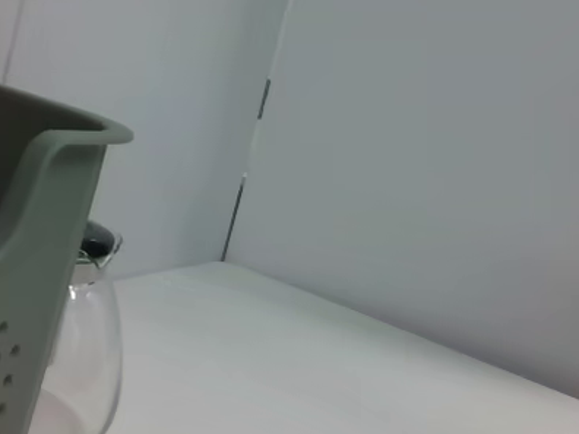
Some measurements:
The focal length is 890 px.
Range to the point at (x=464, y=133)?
35.7 inches
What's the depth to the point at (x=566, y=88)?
34.3 inches
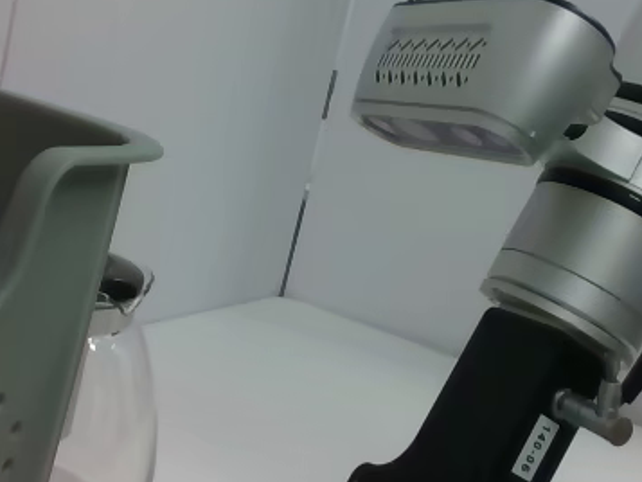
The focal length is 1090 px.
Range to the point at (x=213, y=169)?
32.7 inches
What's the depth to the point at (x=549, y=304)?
14.0 inches
